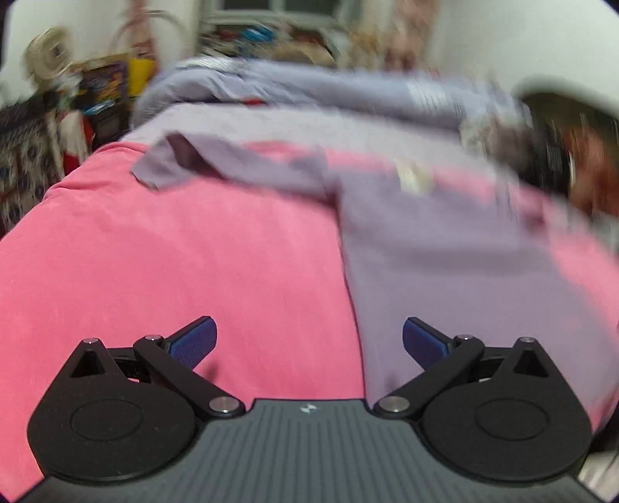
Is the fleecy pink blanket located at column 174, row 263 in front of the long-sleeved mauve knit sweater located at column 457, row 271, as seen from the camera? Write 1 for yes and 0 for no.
1

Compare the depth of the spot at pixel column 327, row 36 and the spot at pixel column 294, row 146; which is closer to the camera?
The spot at pixel column 294, row 146.

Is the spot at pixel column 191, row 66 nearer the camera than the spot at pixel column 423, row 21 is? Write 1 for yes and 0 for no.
1

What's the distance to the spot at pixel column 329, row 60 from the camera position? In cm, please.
155.0 cm.

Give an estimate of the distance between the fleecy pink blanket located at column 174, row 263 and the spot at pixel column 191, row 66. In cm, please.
97.1 cm.

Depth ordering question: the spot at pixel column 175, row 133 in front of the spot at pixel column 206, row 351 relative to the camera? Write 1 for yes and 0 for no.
0

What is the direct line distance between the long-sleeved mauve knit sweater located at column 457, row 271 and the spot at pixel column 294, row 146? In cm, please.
42.2 cm.

